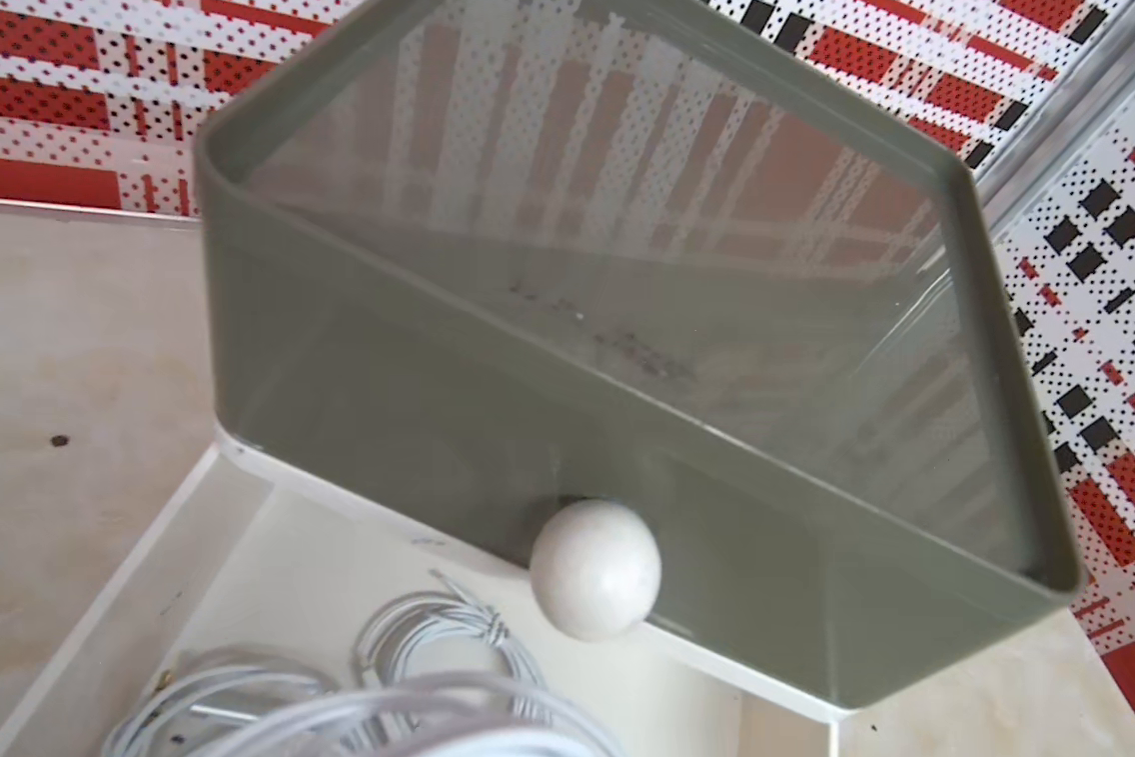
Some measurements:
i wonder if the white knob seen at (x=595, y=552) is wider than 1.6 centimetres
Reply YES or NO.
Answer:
YES
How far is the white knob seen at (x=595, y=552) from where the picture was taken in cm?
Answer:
approx. 13.8 centimetres
